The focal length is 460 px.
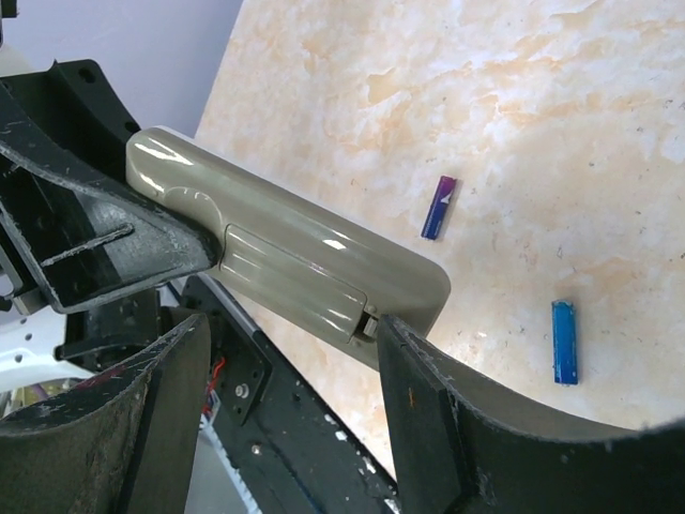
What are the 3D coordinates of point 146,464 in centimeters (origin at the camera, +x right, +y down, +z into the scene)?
(-3.6, 3.8, 8.2)

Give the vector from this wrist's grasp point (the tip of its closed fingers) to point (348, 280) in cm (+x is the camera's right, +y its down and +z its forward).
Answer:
(1.7, -1.4, 0.5)

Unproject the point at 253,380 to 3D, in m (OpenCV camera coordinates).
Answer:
(-0.083, 0.114, 0.420)

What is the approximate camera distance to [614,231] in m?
0.245

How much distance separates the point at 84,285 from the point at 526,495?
18.8 cm

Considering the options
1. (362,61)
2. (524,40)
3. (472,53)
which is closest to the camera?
(524,40)

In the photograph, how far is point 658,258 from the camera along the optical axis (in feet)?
0.751

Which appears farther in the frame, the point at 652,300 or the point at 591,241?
the point at 591,241

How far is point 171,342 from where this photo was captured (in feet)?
0.360

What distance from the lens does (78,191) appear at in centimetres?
16.3

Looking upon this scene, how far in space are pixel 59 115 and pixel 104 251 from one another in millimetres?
70

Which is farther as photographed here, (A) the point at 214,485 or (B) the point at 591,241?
(A) the point at 214,485

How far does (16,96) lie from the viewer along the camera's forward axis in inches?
7.28

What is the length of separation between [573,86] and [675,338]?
14.6cm

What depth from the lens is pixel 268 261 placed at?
0.529 feet

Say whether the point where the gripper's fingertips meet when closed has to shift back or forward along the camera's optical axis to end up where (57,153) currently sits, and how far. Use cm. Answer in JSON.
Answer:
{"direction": "forward", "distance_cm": 2.2}

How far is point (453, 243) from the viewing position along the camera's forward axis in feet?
1.017

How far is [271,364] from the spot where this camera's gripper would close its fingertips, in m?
0.285

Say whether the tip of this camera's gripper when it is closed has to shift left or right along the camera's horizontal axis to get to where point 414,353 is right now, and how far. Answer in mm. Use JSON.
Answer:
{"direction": "right", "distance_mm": 32}

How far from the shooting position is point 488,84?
12.31 inches

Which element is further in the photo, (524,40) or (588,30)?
(524,40)

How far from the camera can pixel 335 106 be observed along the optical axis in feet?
1.386

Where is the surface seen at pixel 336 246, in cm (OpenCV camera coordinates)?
(-0.2, -0.3, 15.1)

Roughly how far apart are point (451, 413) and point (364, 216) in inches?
11.71

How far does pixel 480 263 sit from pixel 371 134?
0.494 feet

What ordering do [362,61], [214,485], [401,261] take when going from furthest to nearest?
[214,485] > [362,61] > [401,261]

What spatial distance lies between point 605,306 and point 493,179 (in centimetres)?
10.0
